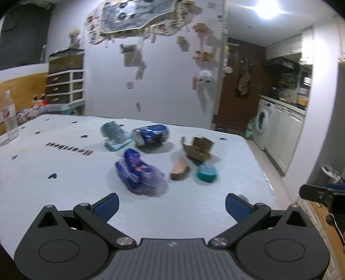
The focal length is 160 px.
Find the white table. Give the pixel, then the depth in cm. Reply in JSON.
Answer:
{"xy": [53, 192], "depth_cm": 26.4}

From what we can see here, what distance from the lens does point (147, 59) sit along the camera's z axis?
104.3 cm

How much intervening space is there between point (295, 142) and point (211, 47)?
1.430m

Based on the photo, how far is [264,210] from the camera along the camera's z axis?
0.081 m

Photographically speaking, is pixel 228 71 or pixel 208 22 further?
pixel 228 71

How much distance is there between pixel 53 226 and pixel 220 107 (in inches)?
130.28

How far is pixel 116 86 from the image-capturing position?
1.178m

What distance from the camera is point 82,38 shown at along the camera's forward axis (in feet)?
3.249

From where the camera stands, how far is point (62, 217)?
7.0 cm

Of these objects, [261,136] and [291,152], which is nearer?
[291,152]

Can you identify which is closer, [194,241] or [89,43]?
[194,241]

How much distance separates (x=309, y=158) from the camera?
1146mm

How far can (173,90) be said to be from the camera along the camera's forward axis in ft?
3.693

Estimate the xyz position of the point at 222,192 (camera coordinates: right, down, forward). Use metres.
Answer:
(0.105, 0.075, 0.323)

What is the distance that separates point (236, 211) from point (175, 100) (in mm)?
1144

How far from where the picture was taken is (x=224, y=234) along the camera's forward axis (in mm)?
65

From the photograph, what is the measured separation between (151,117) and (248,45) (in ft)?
9.120

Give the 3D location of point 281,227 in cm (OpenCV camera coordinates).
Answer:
(5.4, 3.5, 6.1)
